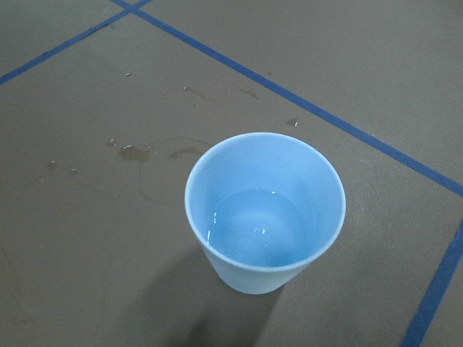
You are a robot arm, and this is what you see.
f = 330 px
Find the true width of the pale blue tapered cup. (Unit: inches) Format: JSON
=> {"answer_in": 3.0}
